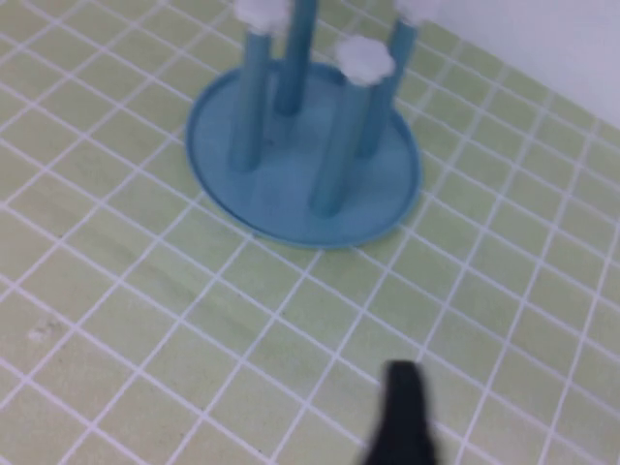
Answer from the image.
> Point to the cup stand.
(305,165)
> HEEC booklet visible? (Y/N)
N
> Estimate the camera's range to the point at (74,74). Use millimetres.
approximately 469mm
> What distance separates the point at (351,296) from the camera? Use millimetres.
approximately 416mm
